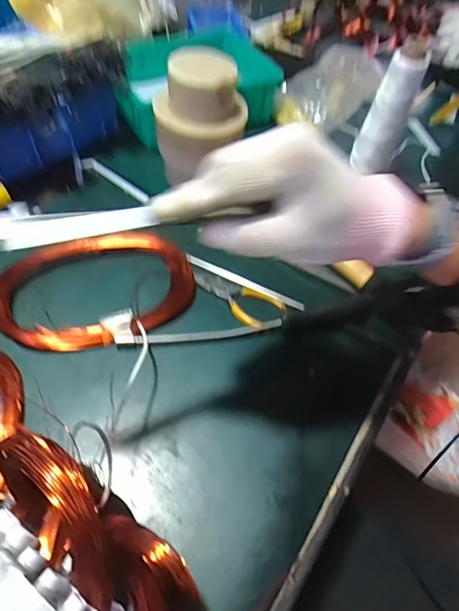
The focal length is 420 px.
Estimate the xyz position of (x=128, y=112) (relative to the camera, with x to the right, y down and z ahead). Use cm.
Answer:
(-14.8, -28.3, 61.4)

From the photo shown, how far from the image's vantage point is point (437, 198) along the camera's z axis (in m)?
0.26

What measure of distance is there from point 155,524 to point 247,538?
0.248ft

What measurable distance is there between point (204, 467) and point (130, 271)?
22.6 centimetres

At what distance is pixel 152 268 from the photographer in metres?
0.48

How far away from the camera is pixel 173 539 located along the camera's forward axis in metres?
0.34

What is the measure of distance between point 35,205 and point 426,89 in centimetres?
82.7

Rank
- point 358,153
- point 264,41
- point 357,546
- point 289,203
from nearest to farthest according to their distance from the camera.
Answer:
point 289,203, point 357,546, point 358,153, point 264,41

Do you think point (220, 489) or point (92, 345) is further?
point (92, 345)

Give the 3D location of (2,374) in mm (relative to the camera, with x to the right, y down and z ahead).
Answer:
(-211, 64, 389)

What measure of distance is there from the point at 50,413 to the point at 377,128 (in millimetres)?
547

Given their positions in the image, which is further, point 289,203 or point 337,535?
point 337,535

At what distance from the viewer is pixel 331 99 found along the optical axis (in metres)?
0.71

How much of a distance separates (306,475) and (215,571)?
0.352 ft

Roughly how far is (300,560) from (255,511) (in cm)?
5.0

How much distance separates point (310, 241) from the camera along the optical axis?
24.7 cm

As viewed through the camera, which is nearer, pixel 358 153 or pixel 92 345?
pixel 92 345

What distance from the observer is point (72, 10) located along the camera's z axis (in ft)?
2.21

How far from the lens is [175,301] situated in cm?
47.4

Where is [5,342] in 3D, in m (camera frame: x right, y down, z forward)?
(-0.229, 0.038, 0.428)

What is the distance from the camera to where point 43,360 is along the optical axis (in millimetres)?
421

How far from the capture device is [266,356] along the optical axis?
42.7 centimetres

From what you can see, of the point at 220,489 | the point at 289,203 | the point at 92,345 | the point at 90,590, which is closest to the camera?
the point at 90,590
